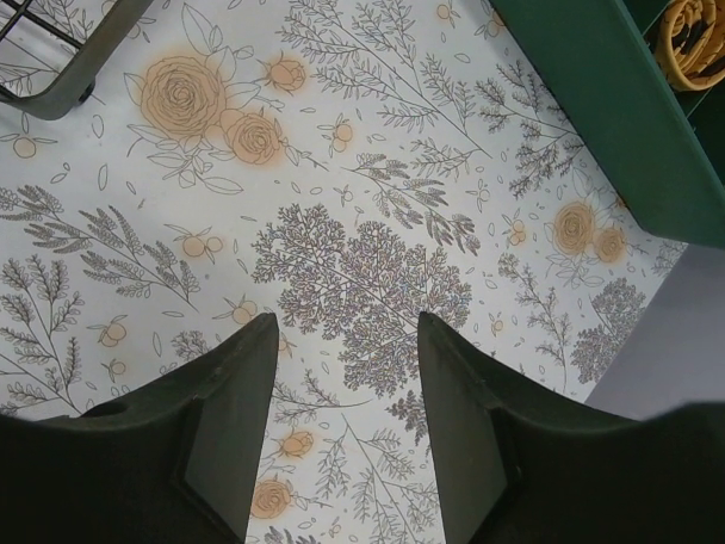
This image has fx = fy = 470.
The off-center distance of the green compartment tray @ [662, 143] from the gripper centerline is 18.5 centimeters to the right.
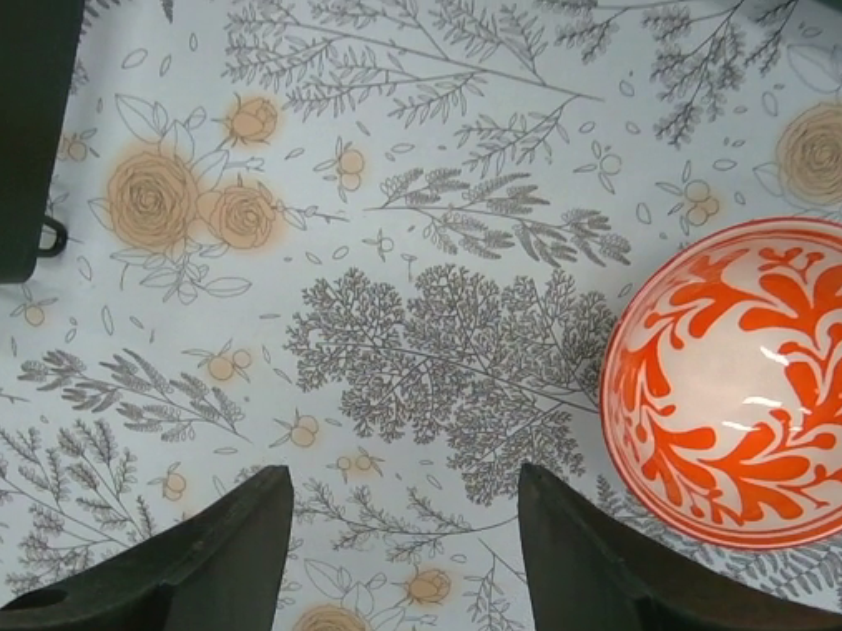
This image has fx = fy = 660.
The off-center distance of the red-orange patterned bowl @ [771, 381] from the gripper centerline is 14.5 centimeters to the right.
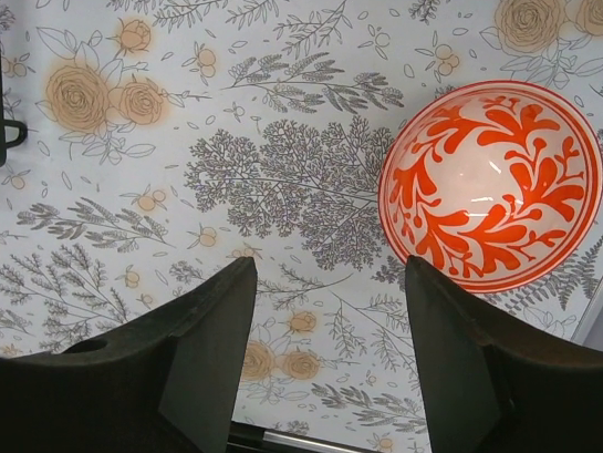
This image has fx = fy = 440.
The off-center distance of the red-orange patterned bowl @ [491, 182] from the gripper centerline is 9.7 centimeters to the right.
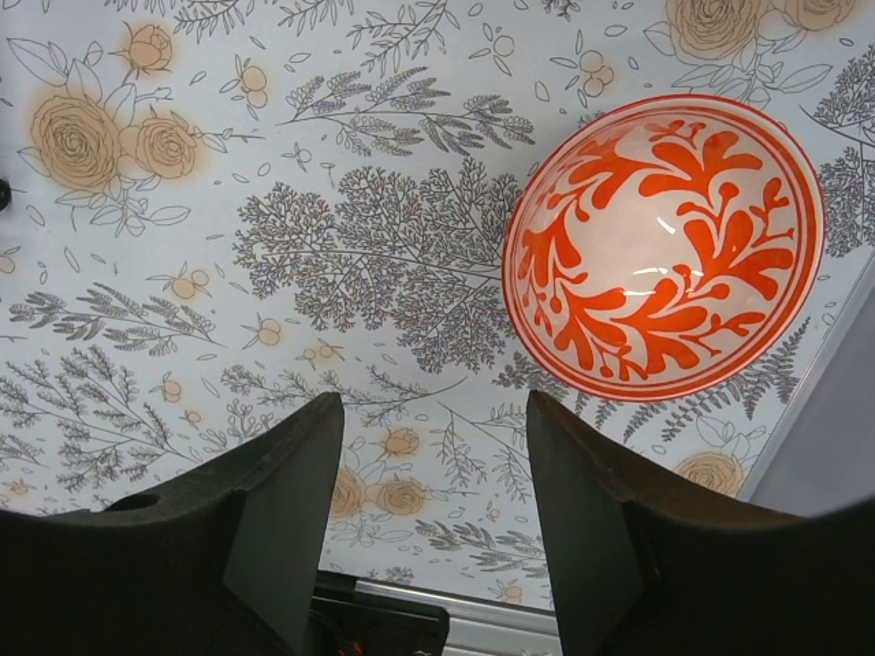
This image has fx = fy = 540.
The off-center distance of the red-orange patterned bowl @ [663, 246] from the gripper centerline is 9.9 centimeters to the right.
